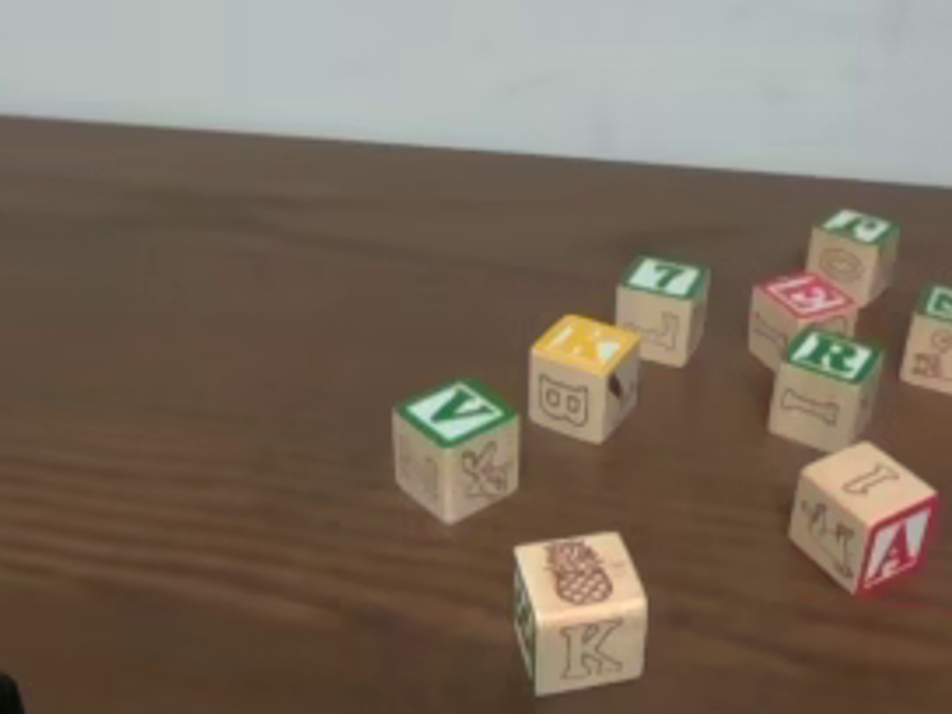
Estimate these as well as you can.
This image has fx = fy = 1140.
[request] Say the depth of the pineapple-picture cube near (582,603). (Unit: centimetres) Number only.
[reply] 29.4
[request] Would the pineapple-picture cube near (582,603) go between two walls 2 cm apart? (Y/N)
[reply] N
